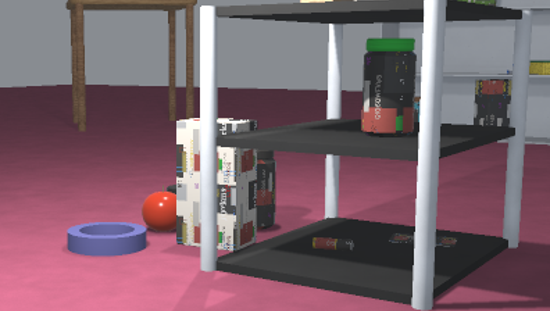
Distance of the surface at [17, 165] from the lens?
1919 millimetres
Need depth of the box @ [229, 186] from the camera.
1099 millimetres
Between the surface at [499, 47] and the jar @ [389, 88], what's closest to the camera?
the jar @ [389, 88]
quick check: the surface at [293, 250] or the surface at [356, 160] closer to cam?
the surface at [293, 250]
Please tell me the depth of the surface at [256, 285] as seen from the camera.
946 millimetres
